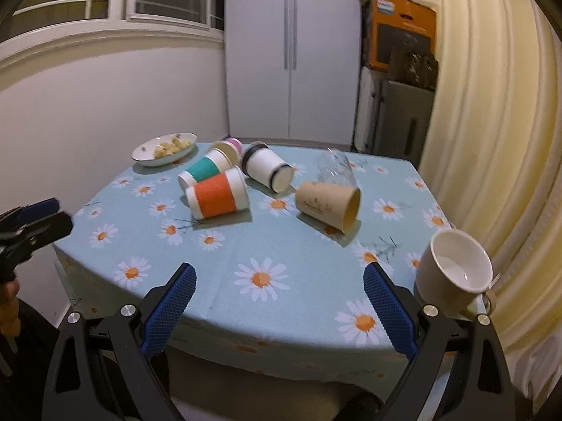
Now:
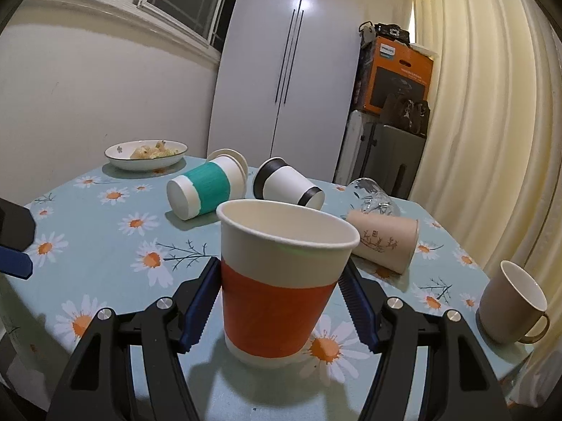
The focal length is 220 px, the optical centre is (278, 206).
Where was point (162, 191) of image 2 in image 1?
[177, 182]
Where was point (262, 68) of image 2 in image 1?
[267, 39]
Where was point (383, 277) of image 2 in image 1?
[329, 233]
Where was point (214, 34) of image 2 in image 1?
[213, 16]
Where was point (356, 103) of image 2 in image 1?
[365, 60]
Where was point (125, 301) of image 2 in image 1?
[156, 256]
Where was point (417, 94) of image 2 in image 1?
[423, 47]
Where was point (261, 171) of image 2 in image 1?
[246, 155]
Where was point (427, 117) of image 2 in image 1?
[435, 69]
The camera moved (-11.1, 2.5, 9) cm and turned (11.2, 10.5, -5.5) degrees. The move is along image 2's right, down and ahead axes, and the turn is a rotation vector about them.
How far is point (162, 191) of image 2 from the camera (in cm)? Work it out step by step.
Same point in image 1: (177, 182)
Lens distortion: too large to triangulate
Depth: about 32.2 cm
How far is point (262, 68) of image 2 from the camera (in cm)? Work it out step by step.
Same point in image 1: (267, 39)
Lens distortion: too large to triangulate
Depth: about 135.8 cm
